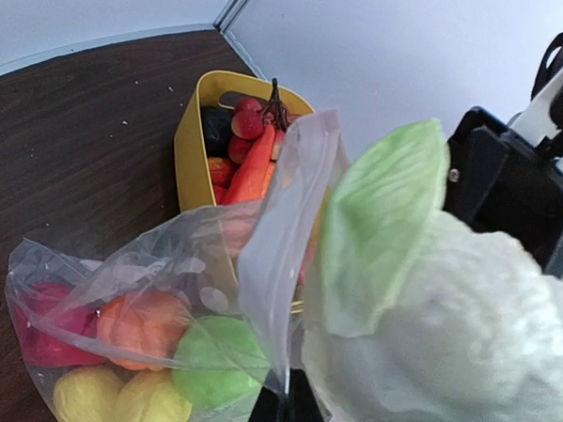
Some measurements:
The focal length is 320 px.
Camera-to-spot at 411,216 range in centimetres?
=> Depth: 8.5cm.
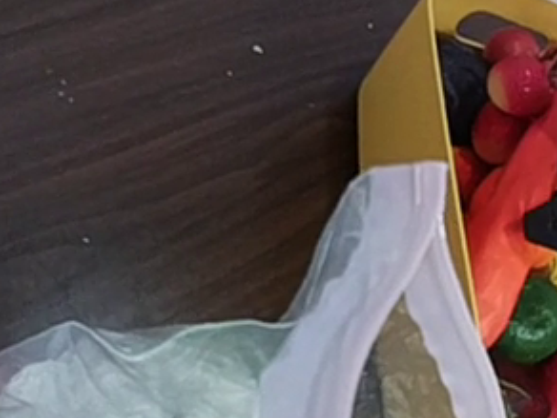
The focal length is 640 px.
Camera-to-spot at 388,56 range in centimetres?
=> Depth: 39.7cm.
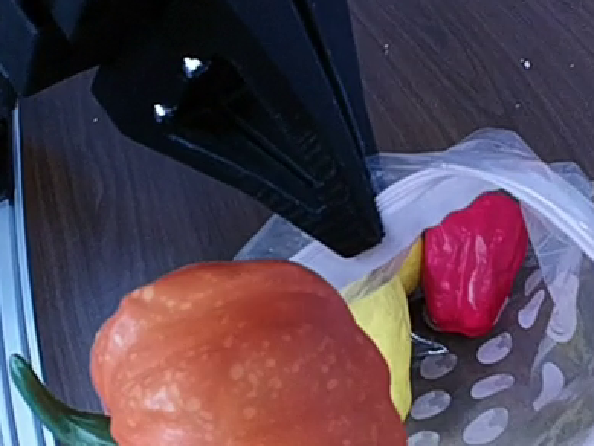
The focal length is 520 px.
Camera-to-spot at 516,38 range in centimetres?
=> Depth: 47.1cm.
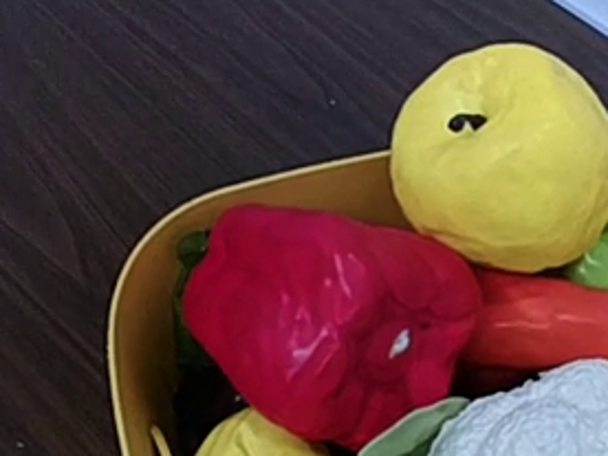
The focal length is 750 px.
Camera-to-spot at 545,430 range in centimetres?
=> Depth: 19.1cm.
